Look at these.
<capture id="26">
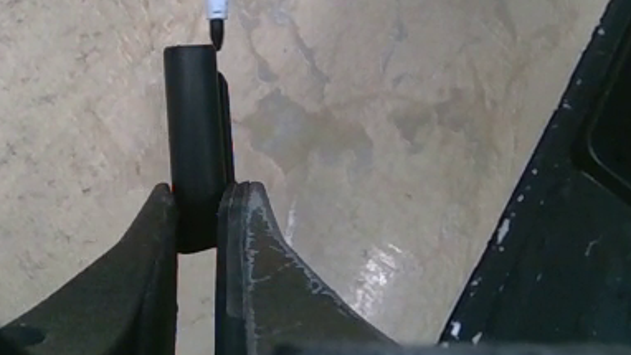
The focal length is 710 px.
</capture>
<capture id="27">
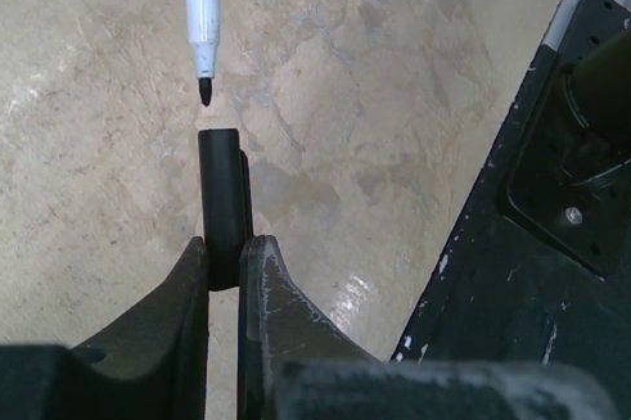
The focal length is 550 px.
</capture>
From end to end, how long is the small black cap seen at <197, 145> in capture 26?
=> 1.5in
